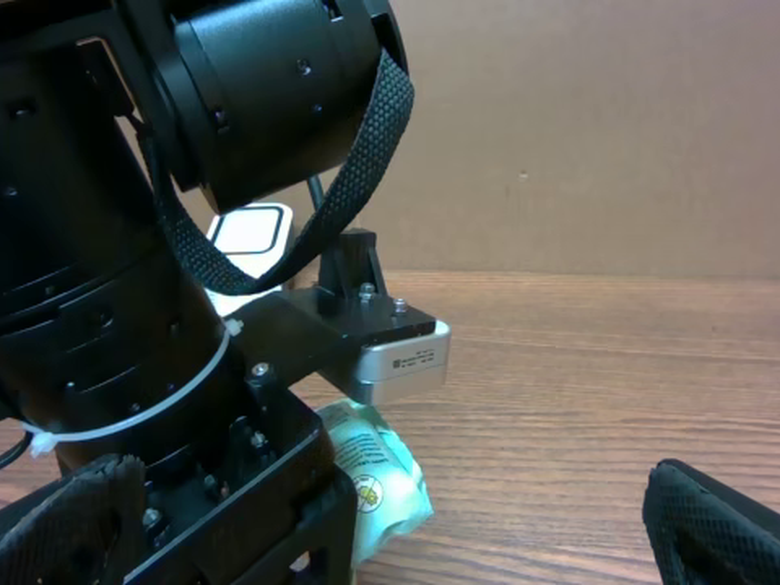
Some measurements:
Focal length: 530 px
The packet: how far in front of the fingers, along the direction the hand points?
Answer:
~8.6 cm
How big is the sideways gap from the hand to the packet, and which way?
Answer:
0.9 cm to the left
